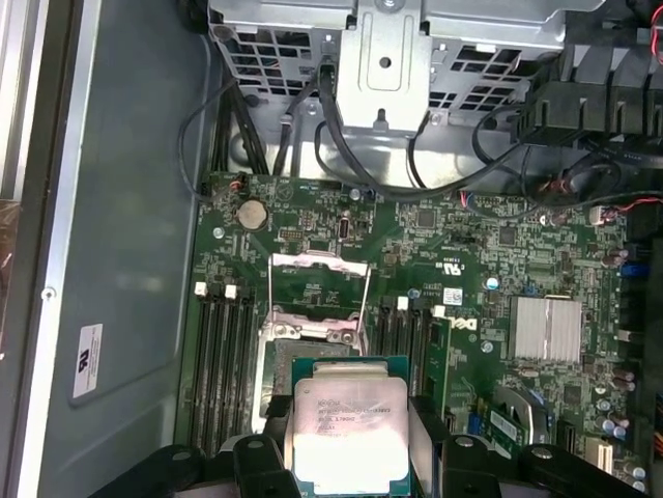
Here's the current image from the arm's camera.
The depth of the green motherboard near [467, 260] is 0.288 m.
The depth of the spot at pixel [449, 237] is 0.290 m.
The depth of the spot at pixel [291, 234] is 0.291 m.
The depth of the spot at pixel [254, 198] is 0.291 m.
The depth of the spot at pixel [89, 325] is 0.178 m.
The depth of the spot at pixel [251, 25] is 0.222 m.
